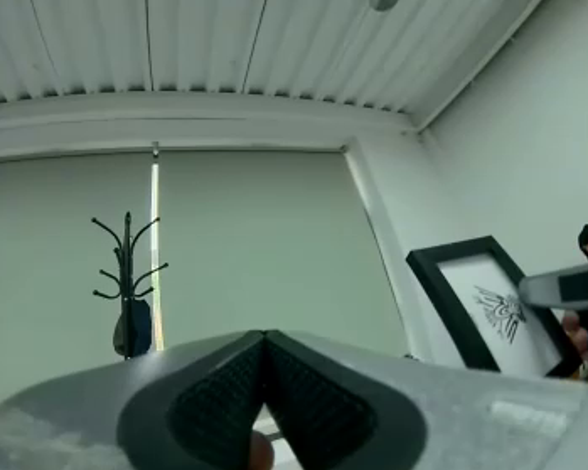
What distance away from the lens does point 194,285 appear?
1504 mm

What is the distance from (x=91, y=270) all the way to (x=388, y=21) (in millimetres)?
2679

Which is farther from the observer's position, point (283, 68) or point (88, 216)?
point (283, 68)

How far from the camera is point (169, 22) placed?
1.104 meters

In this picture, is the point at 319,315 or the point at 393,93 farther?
the point at 393,93

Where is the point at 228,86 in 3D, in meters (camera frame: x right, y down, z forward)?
(-0.493, -1.160, 1.723)

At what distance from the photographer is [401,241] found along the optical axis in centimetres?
195.4

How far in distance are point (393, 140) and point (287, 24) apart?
1563 mm

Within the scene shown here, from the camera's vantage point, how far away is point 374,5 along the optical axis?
3.357 feet

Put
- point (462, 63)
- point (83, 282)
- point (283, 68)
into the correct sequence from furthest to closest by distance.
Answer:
point (462, 63), point (283, 68), point (83, 282)

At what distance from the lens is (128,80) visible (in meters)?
1.387

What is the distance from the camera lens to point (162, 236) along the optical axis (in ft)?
5.013

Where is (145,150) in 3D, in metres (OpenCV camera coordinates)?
(-1.140, -0.640, 1.673)

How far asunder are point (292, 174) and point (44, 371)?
2230 millimetres

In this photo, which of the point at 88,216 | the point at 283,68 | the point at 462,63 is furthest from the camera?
the point at 462,63

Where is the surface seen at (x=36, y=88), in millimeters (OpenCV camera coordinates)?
(-1890, -1049, 1100)

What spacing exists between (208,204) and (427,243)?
5.829ft

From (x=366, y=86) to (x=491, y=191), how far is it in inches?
59.64

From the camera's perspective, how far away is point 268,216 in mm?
1858

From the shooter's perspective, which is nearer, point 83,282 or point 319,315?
point 83,282

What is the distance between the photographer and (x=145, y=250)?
1.461 meters

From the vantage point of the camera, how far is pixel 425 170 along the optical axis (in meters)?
2.435

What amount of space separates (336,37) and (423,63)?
3.112ft
